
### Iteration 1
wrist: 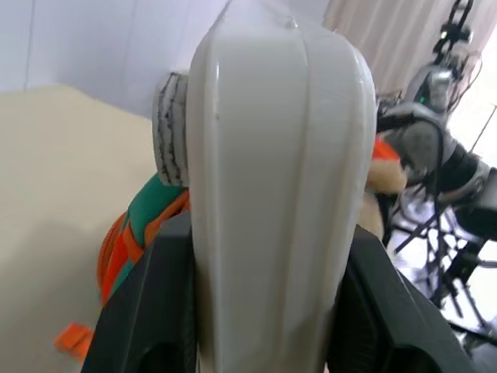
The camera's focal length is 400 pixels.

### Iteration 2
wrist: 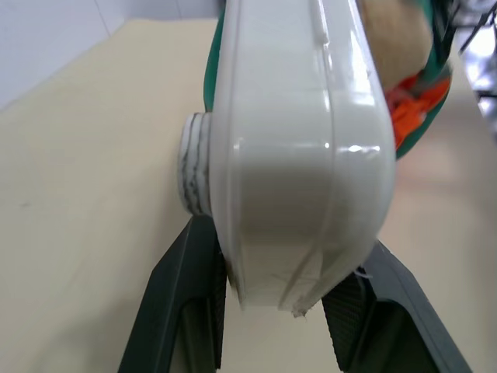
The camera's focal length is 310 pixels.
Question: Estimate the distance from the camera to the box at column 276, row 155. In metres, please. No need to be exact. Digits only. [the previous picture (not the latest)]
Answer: 0.06

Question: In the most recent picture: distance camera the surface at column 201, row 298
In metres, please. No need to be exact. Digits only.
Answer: 0.06

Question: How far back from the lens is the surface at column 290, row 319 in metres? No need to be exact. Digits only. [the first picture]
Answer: 0.07

